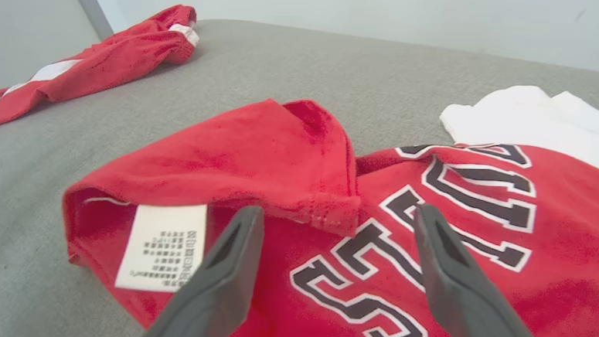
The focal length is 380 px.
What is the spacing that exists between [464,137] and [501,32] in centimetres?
35.1

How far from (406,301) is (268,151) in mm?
104

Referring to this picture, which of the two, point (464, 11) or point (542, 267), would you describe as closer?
point (542, 267)

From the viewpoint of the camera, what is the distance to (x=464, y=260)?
0.081 metres

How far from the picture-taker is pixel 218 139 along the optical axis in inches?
7.91

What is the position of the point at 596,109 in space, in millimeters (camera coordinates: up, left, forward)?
(45, -220, 253)

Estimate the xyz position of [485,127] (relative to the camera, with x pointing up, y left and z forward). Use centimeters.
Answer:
(2.8, -12.8, 24.7)

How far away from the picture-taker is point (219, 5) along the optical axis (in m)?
0.857

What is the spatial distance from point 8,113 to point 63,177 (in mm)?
205

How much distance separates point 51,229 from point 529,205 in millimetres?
324

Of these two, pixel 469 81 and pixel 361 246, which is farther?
pixel 469 81

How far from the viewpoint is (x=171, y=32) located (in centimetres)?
45.1

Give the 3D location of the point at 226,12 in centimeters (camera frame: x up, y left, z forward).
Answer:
(34.1, 15.8, 86.0)

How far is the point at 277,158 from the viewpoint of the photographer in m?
0.203

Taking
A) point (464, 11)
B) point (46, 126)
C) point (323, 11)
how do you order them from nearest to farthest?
point (46, 126) < point (464, 11) < point (323, 11)

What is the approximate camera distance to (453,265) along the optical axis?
0.262 ft

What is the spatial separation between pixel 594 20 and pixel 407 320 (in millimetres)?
484

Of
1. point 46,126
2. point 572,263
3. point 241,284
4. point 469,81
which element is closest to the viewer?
point 241,284

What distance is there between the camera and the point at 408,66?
36.0 centimetres

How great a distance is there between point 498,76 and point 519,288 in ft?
0.810

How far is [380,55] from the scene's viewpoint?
1.281ft

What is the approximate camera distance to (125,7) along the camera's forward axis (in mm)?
1136

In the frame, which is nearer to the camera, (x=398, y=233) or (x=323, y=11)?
(x=398, y=233)
